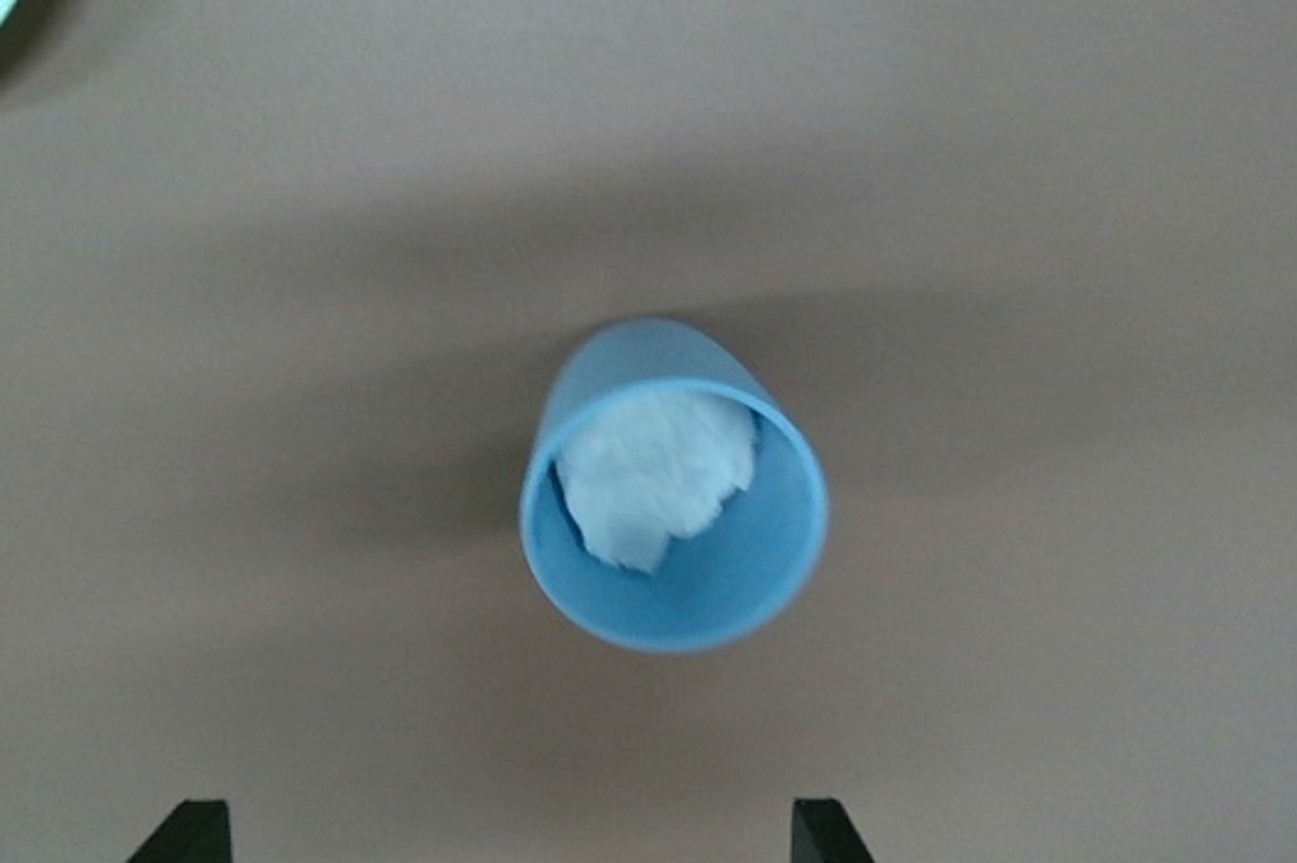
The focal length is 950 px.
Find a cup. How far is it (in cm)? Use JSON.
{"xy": [731, 574], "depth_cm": 28.5}
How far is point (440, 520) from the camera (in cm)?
35.7
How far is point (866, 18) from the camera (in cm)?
29.0
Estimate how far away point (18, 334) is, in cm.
32.6
